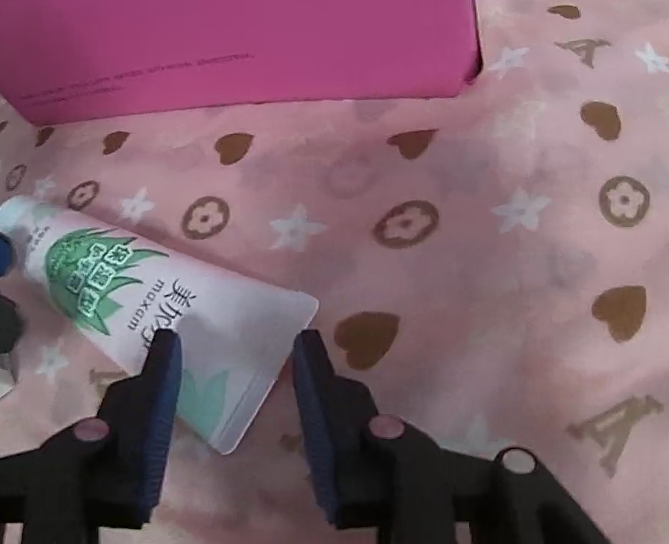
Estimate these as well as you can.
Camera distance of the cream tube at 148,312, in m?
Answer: 0.126 metres.
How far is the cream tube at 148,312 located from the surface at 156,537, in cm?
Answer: 7.0 centimetres.
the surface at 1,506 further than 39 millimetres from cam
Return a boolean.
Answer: True
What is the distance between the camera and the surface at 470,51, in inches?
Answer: 5.8 inches.
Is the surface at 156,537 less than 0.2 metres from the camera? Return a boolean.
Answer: True
